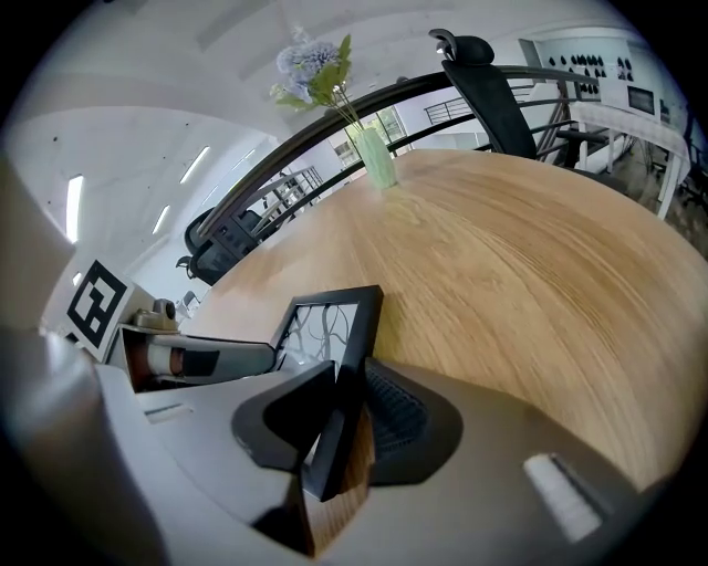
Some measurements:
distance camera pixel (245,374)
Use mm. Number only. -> 116
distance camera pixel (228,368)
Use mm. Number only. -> 108
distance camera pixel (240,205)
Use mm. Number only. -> 638
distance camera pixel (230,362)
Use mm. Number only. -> 111
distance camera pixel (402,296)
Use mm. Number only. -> 137
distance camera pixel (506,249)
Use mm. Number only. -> 108
